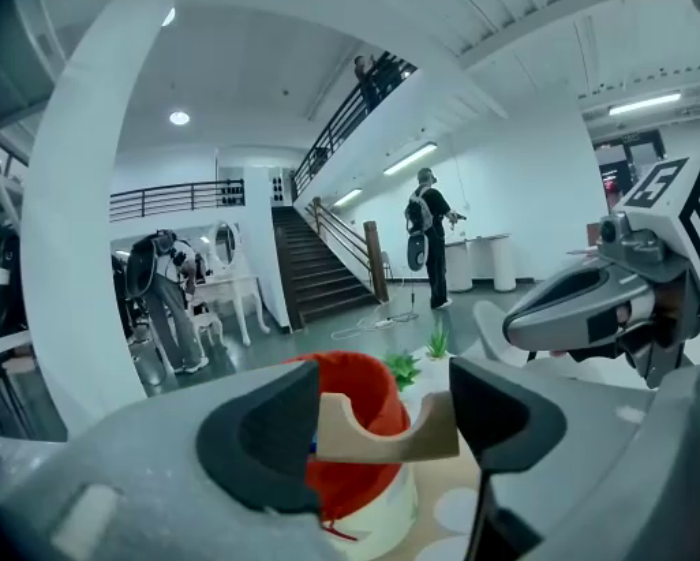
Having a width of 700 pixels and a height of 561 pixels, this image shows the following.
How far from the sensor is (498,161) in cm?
210.8

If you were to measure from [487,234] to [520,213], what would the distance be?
22.54 inches

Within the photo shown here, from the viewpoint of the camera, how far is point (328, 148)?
4156mm

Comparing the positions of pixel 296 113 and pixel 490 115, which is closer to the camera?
pixel 490 115

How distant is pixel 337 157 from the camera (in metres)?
3.460

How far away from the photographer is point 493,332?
0.664 m

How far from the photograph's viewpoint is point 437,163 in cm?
296.9

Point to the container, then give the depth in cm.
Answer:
(358,386), 24.7 cm

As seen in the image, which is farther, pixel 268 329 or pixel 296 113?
pixel 296 113

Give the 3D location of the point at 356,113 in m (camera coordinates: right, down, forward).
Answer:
(0.030, -3.006, 3.065)

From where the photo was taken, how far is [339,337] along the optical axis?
211.9 cm

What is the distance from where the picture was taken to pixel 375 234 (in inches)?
120.52

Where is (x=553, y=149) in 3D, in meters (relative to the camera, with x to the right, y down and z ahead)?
(2.390, -1.552, 1.443)

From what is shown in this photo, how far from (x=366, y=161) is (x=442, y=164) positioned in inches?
55.18

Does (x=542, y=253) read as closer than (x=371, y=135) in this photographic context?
Yes

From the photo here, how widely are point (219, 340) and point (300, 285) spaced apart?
1.406m

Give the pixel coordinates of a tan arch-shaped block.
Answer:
(388, 448)

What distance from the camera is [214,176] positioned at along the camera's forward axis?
542.3 cm

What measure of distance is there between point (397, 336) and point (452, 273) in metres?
1.586
